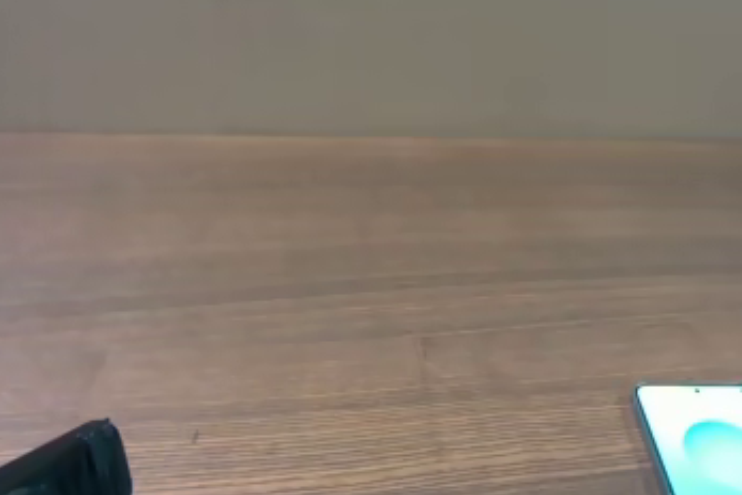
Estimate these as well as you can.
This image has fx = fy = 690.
the phone at x=728, y=478 lateral offset from the gripper axis: right: 4.6 inches
the phone at x=728, y=478 forward separation from the fingertips along the approach axis: 6.2 inches
required vertical gripper shift to the phone at x=728, y=478, wrist frame: down: 6.8 inches
